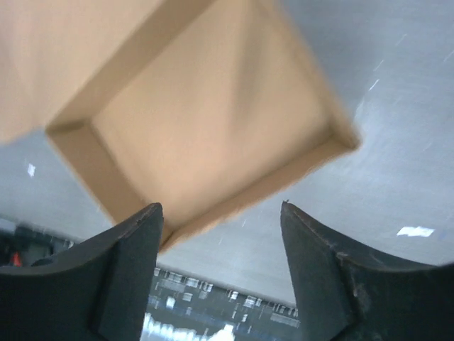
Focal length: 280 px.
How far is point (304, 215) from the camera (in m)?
0.118
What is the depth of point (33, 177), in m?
0.402
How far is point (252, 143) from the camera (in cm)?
31.0
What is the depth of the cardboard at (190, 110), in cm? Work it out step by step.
Physical span ≈ 27.2 cm
Edges: (78, 176), (304, 45)
Span in pixels = √((304 − 78)² + (176 − 45)²) = 261 px
Distance from the camera = focal length × physical span ÷ span in pixels = 280 × 27.2 ÷ 261 = 29.2 cm
